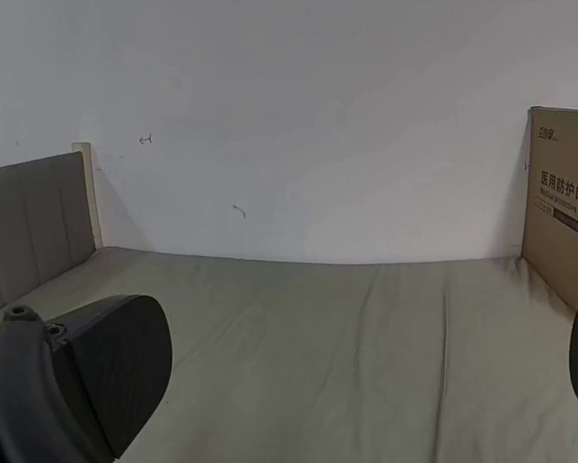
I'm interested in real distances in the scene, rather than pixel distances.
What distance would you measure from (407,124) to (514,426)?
0.83 metres

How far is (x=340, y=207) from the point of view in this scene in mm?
1113

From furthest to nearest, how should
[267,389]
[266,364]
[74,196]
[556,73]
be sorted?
1. [74,196]
2. [556,73]
3. [266,364]
4. [267,389]

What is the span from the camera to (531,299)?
2.613ft

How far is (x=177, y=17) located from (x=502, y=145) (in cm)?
112.9

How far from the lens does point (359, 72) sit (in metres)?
0.96

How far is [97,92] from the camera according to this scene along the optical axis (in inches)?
45.25

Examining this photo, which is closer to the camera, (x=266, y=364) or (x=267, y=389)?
(x=267, y=389)

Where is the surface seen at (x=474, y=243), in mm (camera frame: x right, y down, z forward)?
(586, 64, 1074)

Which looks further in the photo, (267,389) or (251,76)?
(251,76)

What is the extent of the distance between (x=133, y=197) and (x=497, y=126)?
4.088 feet

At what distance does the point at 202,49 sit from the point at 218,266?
0.68m

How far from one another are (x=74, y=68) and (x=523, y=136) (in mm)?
1594

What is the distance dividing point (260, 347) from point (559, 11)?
4.172ft

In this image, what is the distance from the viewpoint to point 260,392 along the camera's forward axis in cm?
64.3

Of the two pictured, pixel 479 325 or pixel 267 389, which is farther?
pixel 479 325

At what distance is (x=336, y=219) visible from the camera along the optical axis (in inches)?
44.41

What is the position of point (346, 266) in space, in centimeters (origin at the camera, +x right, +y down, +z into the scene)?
(17.6, 11.2, 114.0)

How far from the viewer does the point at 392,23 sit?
35.14 inches

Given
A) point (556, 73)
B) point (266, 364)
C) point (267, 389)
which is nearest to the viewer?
point (267, 389)

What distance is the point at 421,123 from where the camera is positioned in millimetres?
980

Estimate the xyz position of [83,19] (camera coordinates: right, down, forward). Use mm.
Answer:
(-812, -699, 1070)

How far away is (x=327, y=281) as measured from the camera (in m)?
1.05
